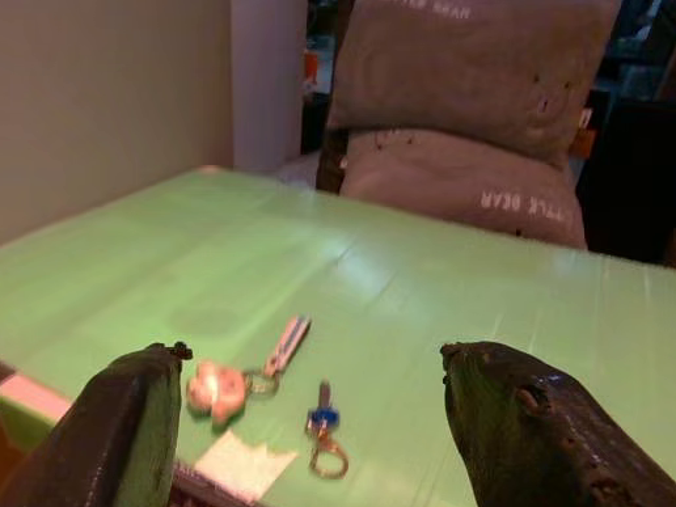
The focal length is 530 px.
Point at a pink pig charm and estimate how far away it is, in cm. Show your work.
Pixel: (218, 387)
Opposite edges: (196, 373), (240, 409)
Span in the image = sqrt((240 - 196)**2 + (409 - 373)**2) = 57 px
True span ~ 3.8 cm
Depth = focal length * true span / span in the image = 530 * 3.8 / 57 = 35.3 cm
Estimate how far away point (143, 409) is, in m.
0.076
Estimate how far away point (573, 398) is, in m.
0.072
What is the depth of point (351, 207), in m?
0.706
